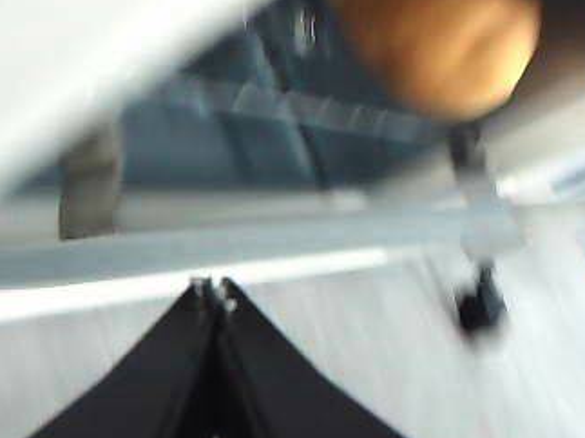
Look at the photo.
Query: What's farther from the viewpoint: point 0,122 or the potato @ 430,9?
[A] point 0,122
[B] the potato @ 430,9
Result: B
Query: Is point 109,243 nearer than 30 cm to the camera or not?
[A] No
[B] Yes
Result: B
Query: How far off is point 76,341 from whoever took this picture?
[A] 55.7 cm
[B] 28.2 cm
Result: B
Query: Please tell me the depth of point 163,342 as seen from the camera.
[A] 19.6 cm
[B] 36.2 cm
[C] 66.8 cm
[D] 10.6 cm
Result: D
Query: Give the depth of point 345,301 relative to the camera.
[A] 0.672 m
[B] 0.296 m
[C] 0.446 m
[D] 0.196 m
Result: C
